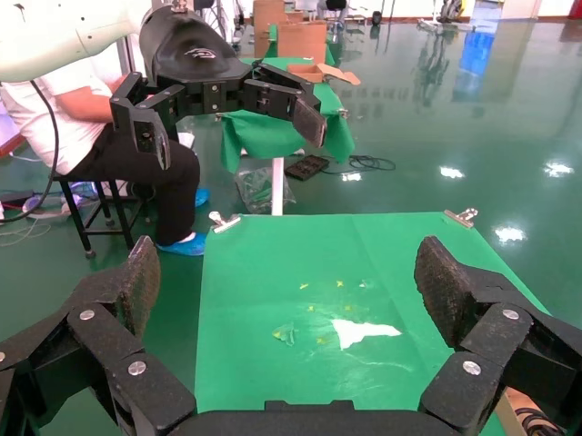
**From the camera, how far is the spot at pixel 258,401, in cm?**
approximately 49.1 centimeters

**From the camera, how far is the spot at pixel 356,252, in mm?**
approximately 756 millimeters

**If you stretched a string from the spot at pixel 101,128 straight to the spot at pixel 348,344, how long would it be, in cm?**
approximately 95.9 centimeters

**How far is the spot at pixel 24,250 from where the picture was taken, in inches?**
approximately 68.2 inches

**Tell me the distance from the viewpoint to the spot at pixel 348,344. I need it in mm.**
approximately 576 millimeters

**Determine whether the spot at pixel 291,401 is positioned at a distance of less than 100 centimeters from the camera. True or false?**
true

